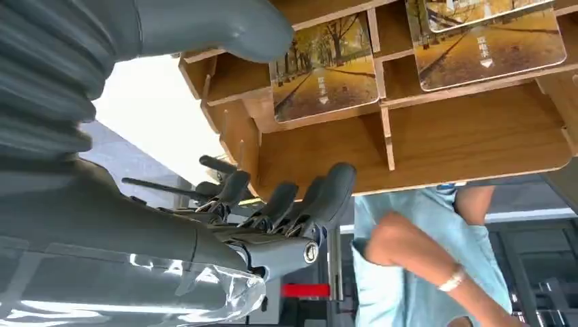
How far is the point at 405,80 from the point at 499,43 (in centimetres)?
4.5

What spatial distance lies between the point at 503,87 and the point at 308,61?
0.453 ft

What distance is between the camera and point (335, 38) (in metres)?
0.149

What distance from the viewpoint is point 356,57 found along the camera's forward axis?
145 mm

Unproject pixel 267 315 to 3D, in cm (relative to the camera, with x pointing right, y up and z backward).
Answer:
(-6.9, -46.6, -91.3)

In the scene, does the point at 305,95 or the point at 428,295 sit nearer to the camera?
the point at 305,95

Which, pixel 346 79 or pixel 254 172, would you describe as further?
pixel 254 172

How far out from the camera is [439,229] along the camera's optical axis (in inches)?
28.06

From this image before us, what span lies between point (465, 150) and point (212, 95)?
15.9 cm

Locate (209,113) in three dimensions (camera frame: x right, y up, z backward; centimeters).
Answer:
(-4.8, 3.1, -17.8)

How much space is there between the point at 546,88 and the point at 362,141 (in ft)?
0.380

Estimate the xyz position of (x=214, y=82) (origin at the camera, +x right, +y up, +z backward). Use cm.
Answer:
(-4.6, 5.0, -17.8)

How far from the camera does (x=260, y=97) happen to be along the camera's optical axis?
211 mm

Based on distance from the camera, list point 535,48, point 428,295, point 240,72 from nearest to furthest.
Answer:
1. point 535,48
2. point 240,72
3. point 428,295

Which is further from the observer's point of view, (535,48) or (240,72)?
(240,72)

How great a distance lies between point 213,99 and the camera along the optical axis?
0.173m

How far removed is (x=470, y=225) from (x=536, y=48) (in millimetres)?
753

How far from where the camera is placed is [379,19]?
0.497ft

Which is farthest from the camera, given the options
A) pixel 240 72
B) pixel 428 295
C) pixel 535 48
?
pixel 428 295

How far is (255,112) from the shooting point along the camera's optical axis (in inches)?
8.92

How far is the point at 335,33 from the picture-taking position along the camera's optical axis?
0.149m

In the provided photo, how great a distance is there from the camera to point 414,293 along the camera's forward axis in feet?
2.043
